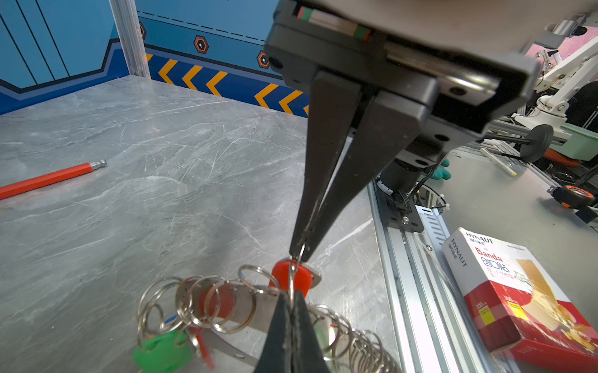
Tell me whether the bandage box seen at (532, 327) is left or right of the end effector.
Answer: Right
how far do I still have to push forward to be even with the bandage box
Round it.
Answer: Approximately 6 centimeters
Based on the hand-eye camera, up or down to aim at the bandage box?
Answer: Down
